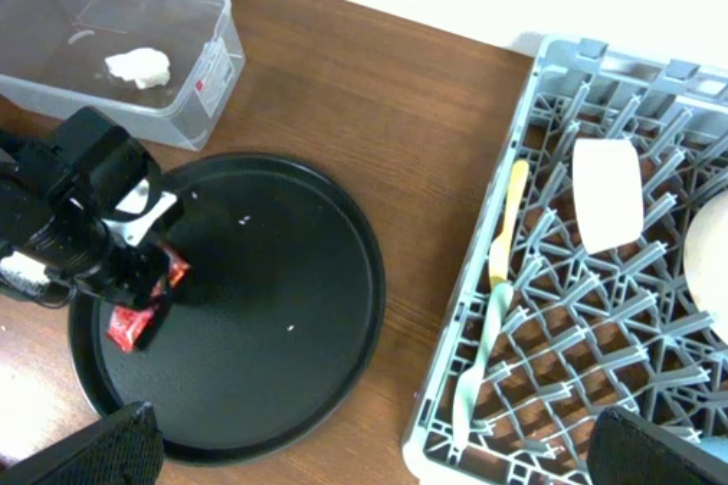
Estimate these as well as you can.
**Forward gap along the tool axis between gripper tips and the round tray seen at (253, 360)?**
35 centimetres

**How far left or right of the fingertips is the round tray?**
left: 14 centimetres

